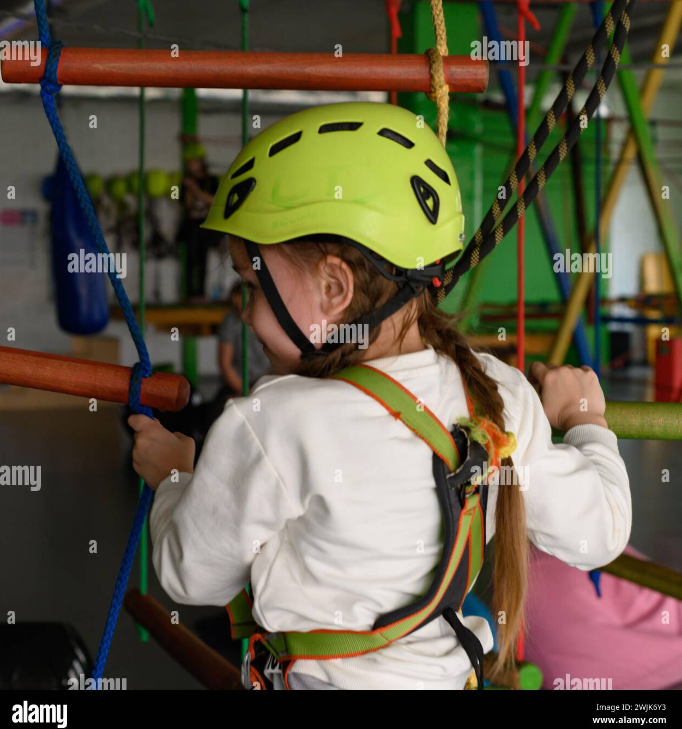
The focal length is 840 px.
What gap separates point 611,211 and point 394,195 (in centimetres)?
224

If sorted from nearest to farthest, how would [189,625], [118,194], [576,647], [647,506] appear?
[576,647], [189,625], [647,506], [118,194]

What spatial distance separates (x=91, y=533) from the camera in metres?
3.79

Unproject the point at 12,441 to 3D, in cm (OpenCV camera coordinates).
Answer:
(-231, 54, 591)

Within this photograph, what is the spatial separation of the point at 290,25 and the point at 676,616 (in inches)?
241

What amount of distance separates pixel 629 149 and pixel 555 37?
1.68 feet

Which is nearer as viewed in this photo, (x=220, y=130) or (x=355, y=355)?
(x=355, y=355)

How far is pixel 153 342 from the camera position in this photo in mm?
10166

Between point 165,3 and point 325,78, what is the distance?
6090 millimetres

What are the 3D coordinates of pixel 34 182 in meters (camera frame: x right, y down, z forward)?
(-3.48, -2.07, 9.53)

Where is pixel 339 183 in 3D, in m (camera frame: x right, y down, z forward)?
(0.00, -0.18, 0.83)

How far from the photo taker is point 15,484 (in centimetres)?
514

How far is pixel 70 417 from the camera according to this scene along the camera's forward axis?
23.9 ft

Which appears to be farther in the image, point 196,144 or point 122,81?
point 196,144

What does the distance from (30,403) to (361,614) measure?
7498 millimetres

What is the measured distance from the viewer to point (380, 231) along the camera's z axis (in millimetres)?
830

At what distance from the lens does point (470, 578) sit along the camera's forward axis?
0.91 meters

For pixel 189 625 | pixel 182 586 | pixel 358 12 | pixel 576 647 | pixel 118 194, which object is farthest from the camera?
pixel 118 194

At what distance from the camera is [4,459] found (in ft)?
16.8

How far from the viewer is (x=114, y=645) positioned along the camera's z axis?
110 inches

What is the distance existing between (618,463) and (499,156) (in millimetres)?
9356

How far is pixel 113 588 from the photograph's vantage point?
320cm

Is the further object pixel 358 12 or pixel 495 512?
pixel 358 12
